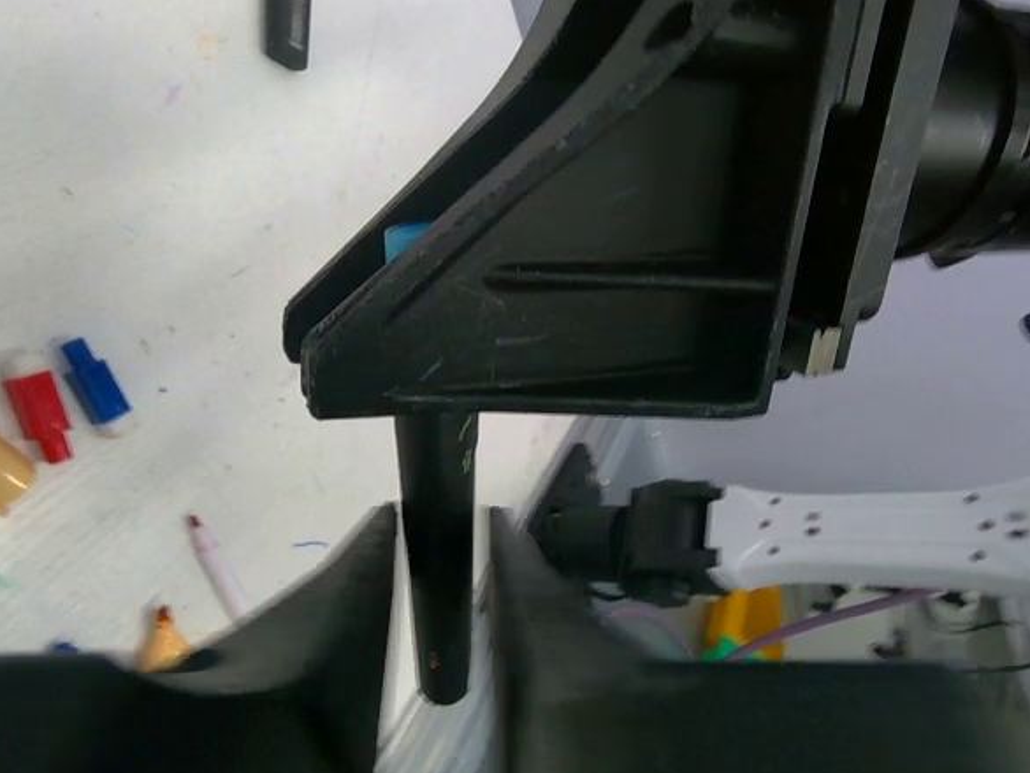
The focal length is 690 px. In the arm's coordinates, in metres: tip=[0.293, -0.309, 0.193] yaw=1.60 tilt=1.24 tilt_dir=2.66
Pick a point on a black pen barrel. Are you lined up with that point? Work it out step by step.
Black pen barrel: pixel (433, 480)
Spot straight below the gripper: (40, 497)
Offset right in the image ≈ -0.021 m, ignoring height (the point only appears right of the landing spot because of the viewpoint)
Offset up in the image ≈ 0.007 m
Image right, in the arm's axes = (cos(yaw), sin(yaw)) = (cos(1.60), sin(1.60)) = (-0.029, 1.000)
Image up, in the arm's axes = (-sin(yaw), cos(yaw)) = (-1.000, -0.029)
Move = offset right × image right + offset up × image up = -0.021 × (-0.029, 1.000) + 0.007 × (-1.000, -0.029) = (-0.006, -0.021) m
Goal = tip + move = (0.293, -0.309) + (-0.006, -0.021) = (0.287, -0.330) m
Distance to move = √((-0.006)² + (-0.021)²) = 0.022 m
Lined up (within 0.02 m)? 0.022 ≥ 0.02, so no
